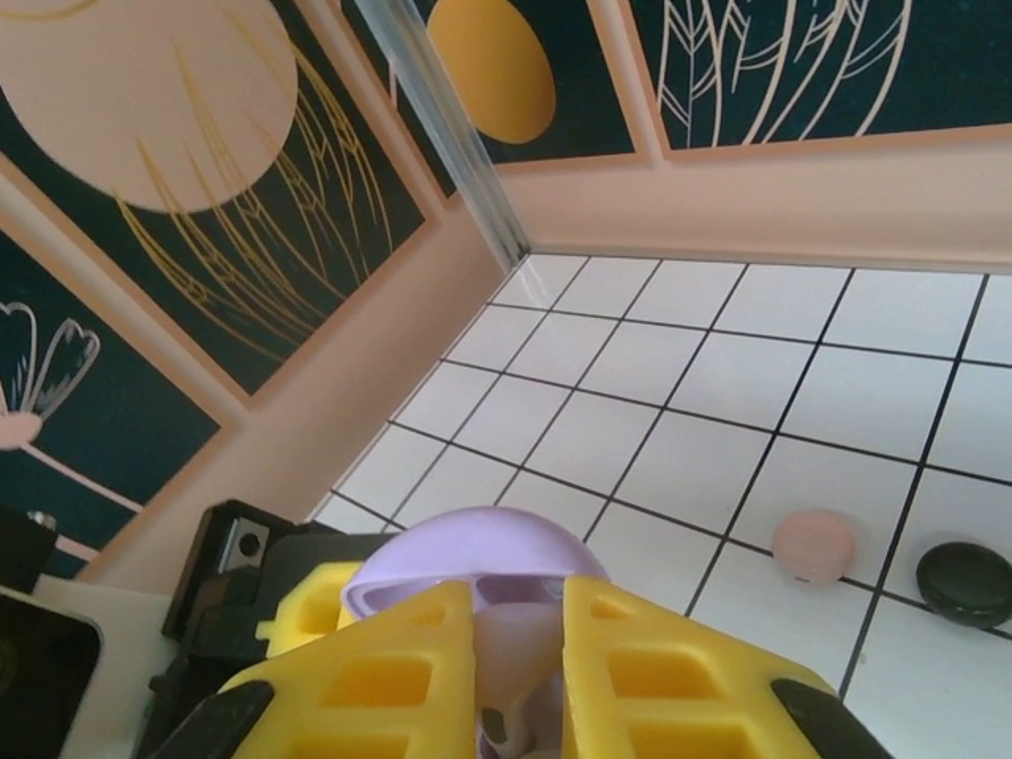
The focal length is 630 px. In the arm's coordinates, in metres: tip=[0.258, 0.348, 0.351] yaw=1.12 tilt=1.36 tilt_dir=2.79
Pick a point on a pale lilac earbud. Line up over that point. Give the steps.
Pale lilac earbud: at (522, 649)
Going straight down, the gripper lands at: (521, 618)
Offset right in the picture ~ -0.001 m
Offset up in the picture ~ -0.004 m
Picture right, in the arm's axes = (cos(yaw), sin(yaw)) = (cos(1.12), sin(1.12)) = (0.436, 0.900)
Picture up, in the arm's axes = (-sin(yaw), cos(yaw)) = (-0.900, 0.436)
Move = offset right * picture right + offset up * picture up = -0.001 * (0.436, 0.900) + (-0.004) * (-0.900, 0.436) = (0.003, -0.003) m
Target = tip + move = (0.258, 0.348) + (0.003, -0.003) = (0.261, 0.345) m
Length of the move = sqrt(0.003**2 + (-0.003)**2) = 0.004 m
Lined up already (within 0.02 m)? 0.004 < 0.02, so yes
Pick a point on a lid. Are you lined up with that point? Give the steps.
Lid: at (476, 546)
Going straight down, the gripper lands at: (521, 618)
Offset right in the picture ~ -0.005 m
Offset up in the picture ~ 0.010 m
Picture right, in the arm's axes = (cos(yaw), sin(yaw)) = (cos(1.12), sin(1.12)) = (0.436, 0.900)
Picture up, in the arm's axes = (-sin(yaw), cos(yaw)) = (-0.900, 0.436)
Move = offset right * picture right + offset up * picture up = -0.005 * (0.436, 0.900) + 0.010 * (-0.900, 0.436) = (-0.011, 0.000) m
Target = tip + move = (0.258, 0.348) + (-0.011, 0.000) = (0.247, 0.348) m
Length of the move = sqrt((-0.011)**2 + 0.000**2) = 0.011 m
Lined up (within 0.02 m)? 0.011 < 0.02, so yes
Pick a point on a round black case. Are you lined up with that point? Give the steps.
Round black case: at (965, 584)
Going straight down, the gripper lands at: (521, 618)
Offset right in the picture ~ 0.137 m
Offset up in the picture ~ 0.145 m
Picture right, in the arm's axes = (cos(yaw), sin(yaw)) = (cos(1.12), sin(1.12)) = (0.436, 0.900)
Picture up, in the arm's axes = (-sin(yaw), cos(yaw)) = (-0.900, 0.436)
Move = offset right * picture right + offset up * picture up = 0.137 * (0.436, 0.900) + 0.145 * (-0.900, 0.436) = (-0.071, 0.187) m
Target = tip + move = (0.258, 0.348) + (-0.071, 0.187) = (0.187, 0.535) m
Length of the move = sqrt((-0.071)**2 + 0.187**2) = 0.200 m
Lined up (within 0.02 m)? 0.200 >= 0.02, so no
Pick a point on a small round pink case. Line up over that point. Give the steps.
Small round pink case: at (815, 546)
Going straight down, the gripper lands at: (521, 618)
Offset right in the picture ~ 0.072 m
Offset up in the picture ~ 0.191 m
Picture right, in the arm's axes = (cos(yaw), sin(yaw)) = (cos(1.12), sin(1.12)) = (0.436, 0.900)
Picture up, in the arm's axes = (-sin(yaw), cos(yaw)) = (-0.900, 0.436)
Move = offset right * picture right + offset up * picture up = 0.072 * (0.436, 0.900) + 0.191 * (-0.900, 0.436) = (-0.141, 0.148) m
Target = tip + move = (0.258, 0.348) + (-0.141, 0.148) = (0.117, 0.496) m
Length of the move = sqrt((-0.141)**2 + 0.148**2) = 0.204 m
Lined up already (within 0.02 m)? 0.204 >= 0.02, so no
